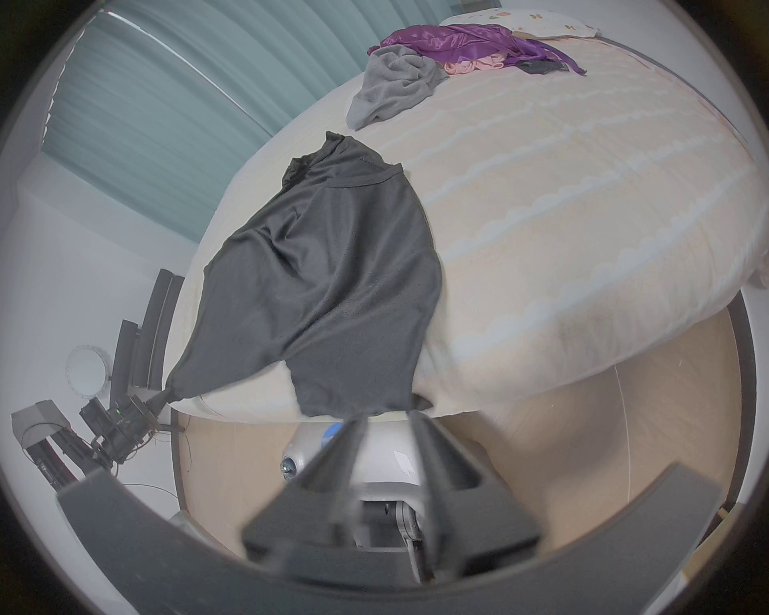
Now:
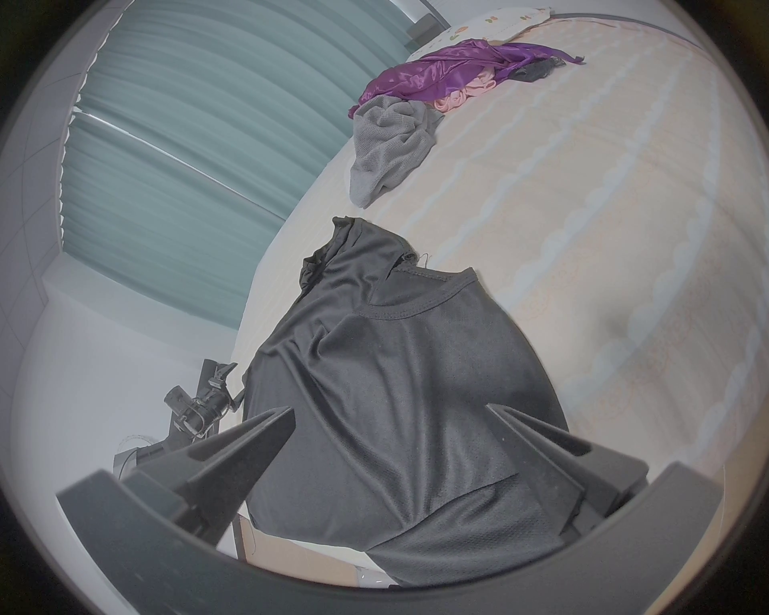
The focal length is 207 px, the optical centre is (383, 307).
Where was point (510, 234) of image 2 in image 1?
[452, 159]
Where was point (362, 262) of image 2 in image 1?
[341, 167]
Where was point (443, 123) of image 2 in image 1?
[445, 82]
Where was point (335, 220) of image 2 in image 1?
[328, 134]
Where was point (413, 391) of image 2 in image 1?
[354, 245]
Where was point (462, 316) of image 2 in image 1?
[401, 200]
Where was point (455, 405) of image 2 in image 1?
[380, 251]
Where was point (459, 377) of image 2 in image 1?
[388, 234]
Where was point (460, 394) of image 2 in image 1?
[386, 245]
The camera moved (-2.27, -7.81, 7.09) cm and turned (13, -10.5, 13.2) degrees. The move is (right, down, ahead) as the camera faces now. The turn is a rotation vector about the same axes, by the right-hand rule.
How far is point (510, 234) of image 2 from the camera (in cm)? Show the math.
Same point in image 1: (452, 159)
Lens distortion: too large to triangulate
Estimated depth ≈ 14.7 cm
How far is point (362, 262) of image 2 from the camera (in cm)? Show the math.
Same point in image 1: (341, 167)
Lens distortion: too large to triangulate
Estimated depth ≈ 27.2 cm
